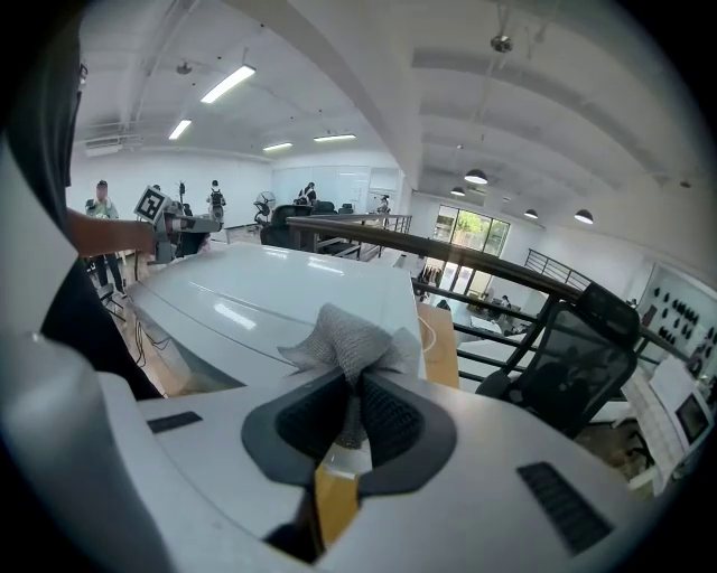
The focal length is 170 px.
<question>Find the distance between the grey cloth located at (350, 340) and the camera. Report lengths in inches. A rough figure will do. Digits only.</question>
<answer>4</answer>
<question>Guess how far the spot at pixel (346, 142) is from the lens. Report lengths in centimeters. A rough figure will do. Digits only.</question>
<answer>423</answer>
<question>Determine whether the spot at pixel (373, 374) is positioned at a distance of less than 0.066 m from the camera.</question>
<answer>no</answer>
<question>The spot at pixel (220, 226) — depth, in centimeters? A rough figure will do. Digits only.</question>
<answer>31</answer>
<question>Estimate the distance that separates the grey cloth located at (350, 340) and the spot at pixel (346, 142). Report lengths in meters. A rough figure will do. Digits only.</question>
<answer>6.02</answer>
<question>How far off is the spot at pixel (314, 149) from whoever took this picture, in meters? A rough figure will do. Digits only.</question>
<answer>4.70</answer>
